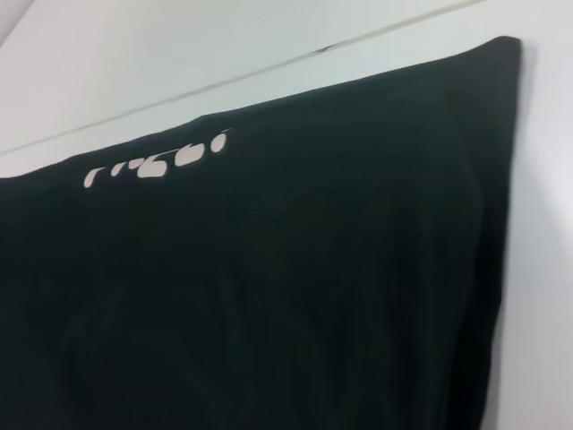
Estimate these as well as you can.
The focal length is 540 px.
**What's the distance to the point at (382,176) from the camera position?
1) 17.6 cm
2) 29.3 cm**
2

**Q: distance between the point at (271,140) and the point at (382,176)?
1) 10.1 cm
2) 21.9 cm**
1

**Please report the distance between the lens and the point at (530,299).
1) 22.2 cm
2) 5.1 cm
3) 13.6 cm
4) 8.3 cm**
1

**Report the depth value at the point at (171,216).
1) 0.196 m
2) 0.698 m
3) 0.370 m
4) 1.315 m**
3

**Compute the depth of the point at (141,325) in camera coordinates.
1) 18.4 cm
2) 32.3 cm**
2

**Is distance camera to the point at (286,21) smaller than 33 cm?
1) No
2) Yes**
1

